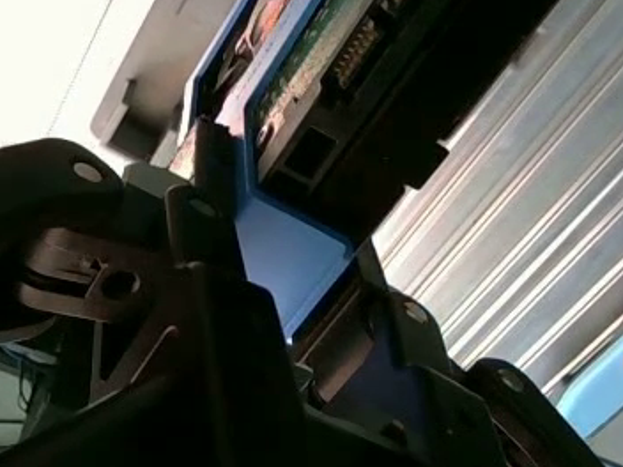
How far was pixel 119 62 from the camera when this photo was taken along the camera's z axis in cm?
43.1

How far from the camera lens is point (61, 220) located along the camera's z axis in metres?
0.10

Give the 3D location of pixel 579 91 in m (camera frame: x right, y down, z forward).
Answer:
(0.171, -0.092, 0.478)

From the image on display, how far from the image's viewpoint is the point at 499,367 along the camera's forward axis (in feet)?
0.42

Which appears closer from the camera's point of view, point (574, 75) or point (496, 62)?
point (496, 62)

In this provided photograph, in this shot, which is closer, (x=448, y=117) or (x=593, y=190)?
(x=448, y=117)

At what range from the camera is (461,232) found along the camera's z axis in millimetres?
525

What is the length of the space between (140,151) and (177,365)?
1.215 feet

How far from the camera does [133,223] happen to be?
0.11 meters

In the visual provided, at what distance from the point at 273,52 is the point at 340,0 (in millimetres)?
27

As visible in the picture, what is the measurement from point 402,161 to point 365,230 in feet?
0.05

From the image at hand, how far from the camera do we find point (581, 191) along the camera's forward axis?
1.699 ft

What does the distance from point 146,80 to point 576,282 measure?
1.163ft

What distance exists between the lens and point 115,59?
0.43 m

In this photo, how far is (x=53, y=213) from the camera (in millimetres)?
95

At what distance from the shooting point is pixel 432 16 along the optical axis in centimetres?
11.8

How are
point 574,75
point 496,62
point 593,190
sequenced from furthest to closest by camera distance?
point 593,190 > point 574,75 > point 496,62

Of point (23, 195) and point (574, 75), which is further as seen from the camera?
point (574, 75)

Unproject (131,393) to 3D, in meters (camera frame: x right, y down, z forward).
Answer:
(-0.021, 0.019, 0.079)

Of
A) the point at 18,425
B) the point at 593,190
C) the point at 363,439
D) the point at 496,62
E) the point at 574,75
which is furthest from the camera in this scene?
the point at 18,425

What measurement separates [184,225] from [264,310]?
0.070 ft

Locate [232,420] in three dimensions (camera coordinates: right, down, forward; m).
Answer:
(-0.008, 0.020, 0.074)

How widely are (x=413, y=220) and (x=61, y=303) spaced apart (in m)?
0.43
